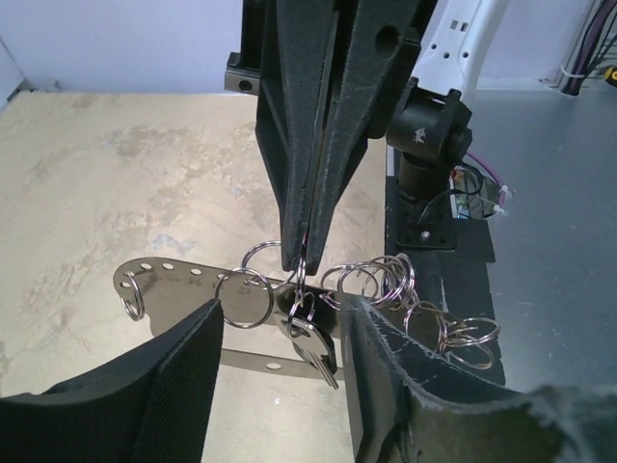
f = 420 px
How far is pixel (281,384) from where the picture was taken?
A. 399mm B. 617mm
A
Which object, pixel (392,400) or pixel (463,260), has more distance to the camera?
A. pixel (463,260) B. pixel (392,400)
A
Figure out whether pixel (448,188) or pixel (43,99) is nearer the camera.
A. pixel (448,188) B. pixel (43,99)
A
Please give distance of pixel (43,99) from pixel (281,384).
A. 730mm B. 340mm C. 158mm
A
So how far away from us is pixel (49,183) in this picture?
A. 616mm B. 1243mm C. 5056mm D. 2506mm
A
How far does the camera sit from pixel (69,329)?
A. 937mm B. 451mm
B
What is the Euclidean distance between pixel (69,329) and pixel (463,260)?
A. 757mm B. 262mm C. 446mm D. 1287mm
C
